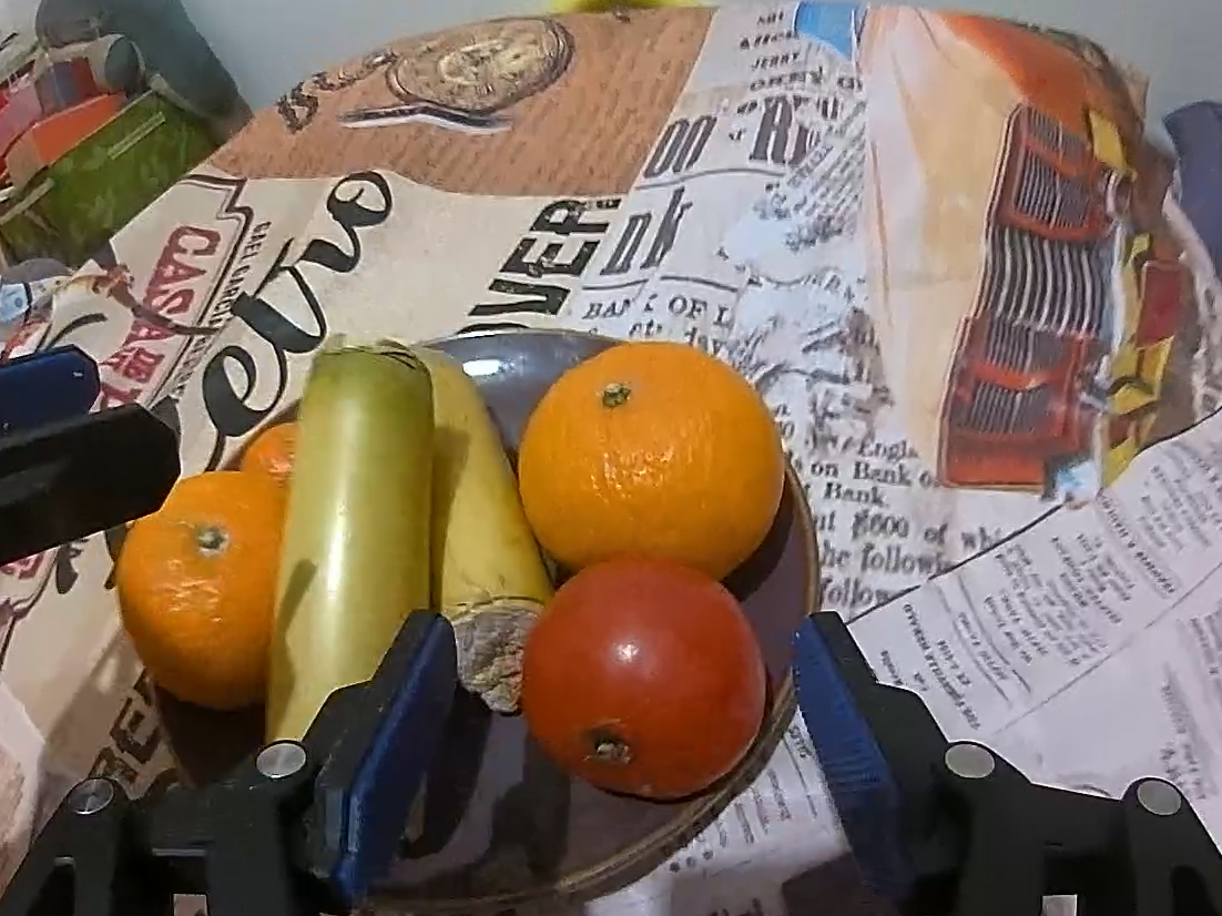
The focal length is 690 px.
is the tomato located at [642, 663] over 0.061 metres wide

no

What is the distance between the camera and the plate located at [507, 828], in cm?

Depth: 13.4 centimetres.

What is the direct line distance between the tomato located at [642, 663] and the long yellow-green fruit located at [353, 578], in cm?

6.3 centimetres

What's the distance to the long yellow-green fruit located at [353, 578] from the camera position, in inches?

Close to 5.3 inches.

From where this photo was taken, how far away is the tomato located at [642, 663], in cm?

It's 11.8 centimetres away.

